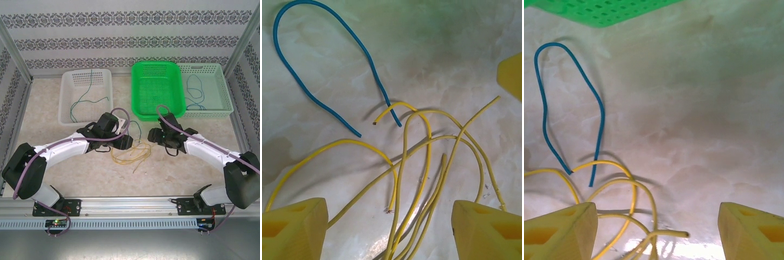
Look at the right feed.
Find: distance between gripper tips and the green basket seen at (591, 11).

It's 12.8 cm.

